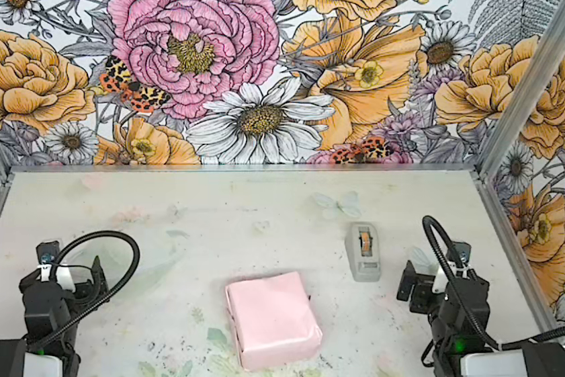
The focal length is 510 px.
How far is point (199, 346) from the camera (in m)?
0.951
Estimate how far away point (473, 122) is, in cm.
119.8
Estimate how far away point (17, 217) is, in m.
1.160
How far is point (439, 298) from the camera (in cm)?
83.9
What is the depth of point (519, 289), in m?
1.040
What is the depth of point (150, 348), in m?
0.948
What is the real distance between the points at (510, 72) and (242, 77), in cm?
57.6
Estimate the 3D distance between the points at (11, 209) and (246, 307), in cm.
62.1
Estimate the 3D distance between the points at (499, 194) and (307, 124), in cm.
51.1
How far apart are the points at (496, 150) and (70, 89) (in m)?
1.004
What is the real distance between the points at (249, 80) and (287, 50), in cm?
10.4
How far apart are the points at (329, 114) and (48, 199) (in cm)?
68.4
